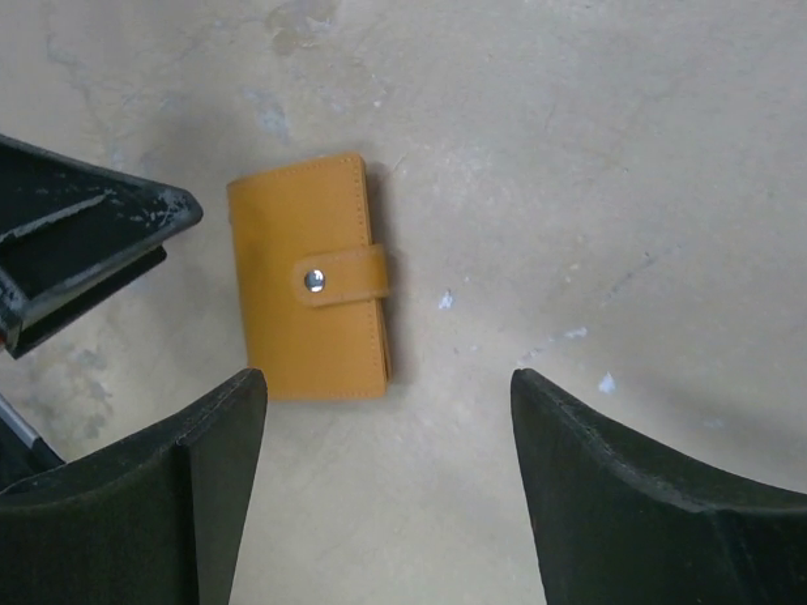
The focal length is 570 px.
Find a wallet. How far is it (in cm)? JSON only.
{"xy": [311, 261], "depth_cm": 24.3}
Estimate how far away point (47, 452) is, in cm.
37.2
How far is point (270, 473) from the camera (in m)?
0.290
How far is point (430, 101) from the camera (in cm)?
23.5
